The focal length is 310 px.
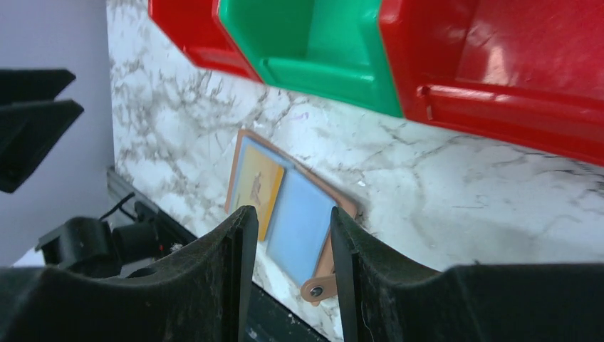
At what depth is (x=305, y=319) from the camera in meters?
0.297

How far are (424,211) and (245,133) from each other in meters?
0.195

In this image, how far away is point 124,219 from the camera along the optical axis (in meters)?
0.625

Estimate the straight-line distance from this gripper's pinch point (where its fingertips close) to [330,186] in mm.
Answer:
108

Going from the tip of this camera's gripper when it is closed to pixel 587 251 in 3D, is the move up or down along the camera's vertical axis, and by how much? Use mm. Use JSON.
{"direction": "down", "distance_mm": 19}

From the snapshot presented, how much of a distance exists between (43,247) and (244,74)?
382 millimetres

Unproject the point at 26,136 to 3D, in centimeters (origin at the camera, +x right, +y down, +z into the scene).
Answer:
(-22.3, -2.9, 24.6)

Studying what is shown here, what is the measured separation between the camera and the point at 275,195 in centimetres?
28.8

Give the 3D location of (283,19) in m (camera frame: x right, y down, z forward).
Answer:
(-0.015, -0.113, 0.227)

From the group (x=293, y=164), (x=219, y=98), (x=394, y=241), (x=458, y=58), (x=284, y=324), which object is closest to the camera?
(x=458, y=58)

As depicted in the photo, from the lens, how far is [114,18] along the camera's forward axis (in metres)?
0.562

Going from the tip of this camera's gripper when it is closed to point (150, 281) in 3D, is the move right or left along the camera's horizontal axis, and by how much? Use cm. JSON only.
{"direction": "left", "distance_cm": 2.4}

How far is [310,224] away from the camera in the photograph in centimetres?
26.0

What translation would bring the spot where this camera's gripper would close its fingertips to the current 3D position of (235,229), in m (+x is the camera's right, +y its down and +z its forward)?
(-0.019, 0.001, -0.040)

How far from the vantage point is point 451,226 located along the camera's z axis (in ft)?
0.627

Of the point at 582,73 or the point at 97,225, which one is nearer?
the point at 582,73

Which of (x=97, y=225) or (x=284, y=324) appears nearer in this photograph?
(x=284, y=324)

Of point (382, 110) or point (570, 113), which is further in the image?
point (382, 110)

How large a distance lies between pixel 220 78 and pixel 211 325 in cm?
31.2

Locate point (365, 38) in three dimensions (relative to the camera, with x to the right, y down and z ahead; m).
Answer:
(0.027, -0.060, 0.137)

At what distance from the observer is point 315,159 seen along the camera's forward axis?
10.35 inches

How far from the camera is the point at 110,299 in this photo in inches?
1.74

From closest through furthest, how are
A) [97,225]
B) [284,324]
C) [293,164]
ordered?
[293,164] → [284,324] → [97,225]

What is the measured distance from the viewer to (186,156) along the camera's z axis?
1.401 feet

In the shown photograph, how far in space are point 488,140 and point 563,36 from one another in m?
0.057

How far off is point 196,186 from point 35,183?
445 millimetres

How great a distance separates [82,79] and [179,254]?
70.4cm
